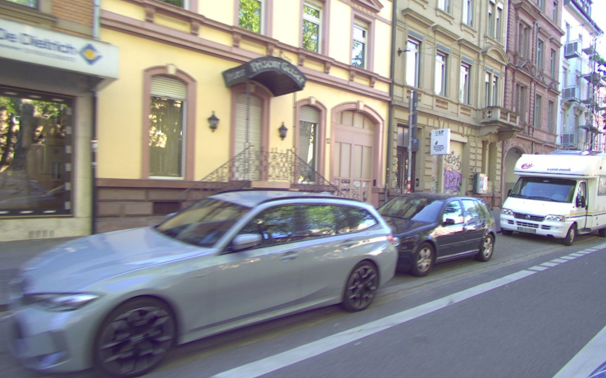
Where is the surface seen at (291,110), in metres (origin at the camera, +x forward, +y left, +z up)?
(12.36, 0.37, 2.46)

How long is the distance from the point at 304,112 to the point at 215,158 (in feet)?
12.3

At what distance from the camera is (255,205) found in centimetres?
407

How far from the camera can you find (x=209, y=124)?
1048cm

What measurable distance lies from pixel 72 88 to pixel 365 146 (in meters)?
10.4

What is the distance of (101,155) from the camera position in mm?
8696

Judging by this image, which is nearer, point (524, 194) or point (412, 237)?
point (412, 237)

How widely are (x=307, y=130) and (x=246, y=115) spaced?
2841 mm

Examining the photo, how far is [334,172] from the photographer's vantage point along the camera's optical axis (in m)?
14.2

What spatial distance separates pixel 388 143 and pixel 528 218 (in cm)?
578

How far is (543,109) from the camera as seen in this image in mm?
26978

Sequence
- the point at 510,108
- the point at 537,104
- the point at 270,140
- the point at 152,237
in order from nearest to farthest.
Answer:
1. the point at 152,237
2. the point at 270,140
3. the point at 510,108
4. the point at 537,104

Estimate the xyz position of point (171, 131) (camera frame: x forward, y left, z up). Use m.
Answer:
(10.43, 3.65, 1.53)

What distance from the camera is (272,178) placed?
10244 mm

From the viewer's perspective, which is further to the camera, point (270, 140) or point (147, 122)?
point (270, 140)

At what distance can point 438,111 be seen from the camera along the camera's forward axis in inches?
687

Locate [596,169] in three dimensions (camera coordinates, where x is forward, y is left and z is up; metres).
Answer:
(11.95, -8.99, 0.57)

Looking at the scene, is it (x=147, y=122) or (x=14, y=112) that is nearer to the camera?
(x=147, y=122)

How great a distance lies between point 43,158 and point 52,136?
0.91m

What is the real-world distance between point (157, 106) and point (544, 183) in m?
12.9

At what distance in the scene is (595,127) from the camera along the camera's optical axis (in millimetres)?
33670

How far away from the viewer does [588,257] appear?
895 cm

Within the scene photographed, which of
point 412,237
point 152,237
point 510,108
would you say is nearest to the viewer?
point 152,237
